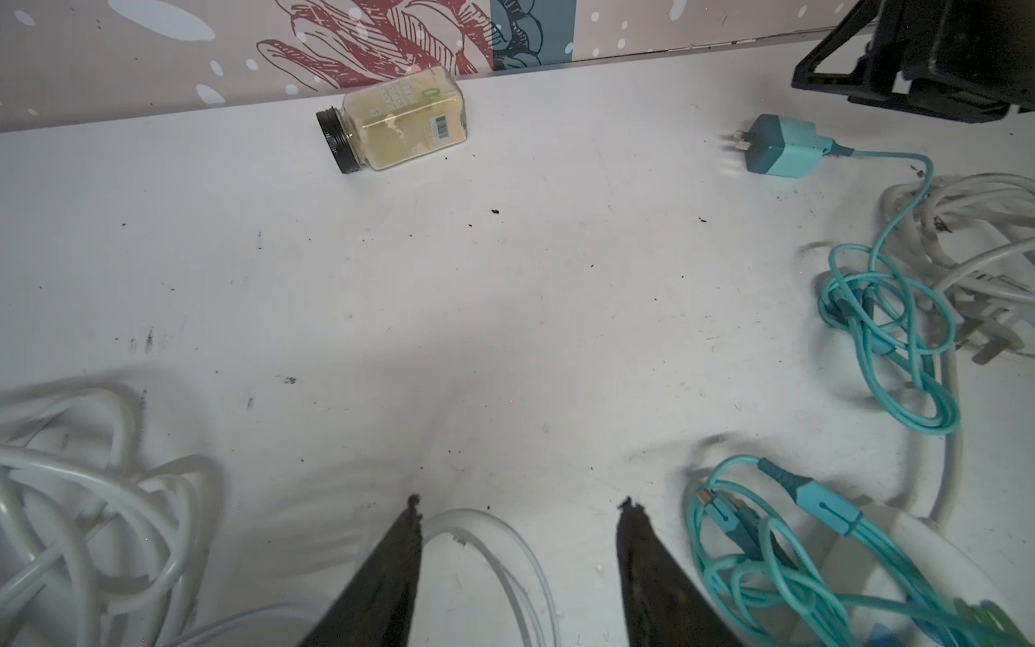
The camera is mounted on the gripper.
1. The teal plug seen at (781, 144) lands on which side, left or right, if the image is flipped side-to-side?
Left
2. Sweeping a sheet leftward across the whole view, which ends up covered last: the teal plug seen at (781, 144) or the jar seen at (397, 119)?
The jar
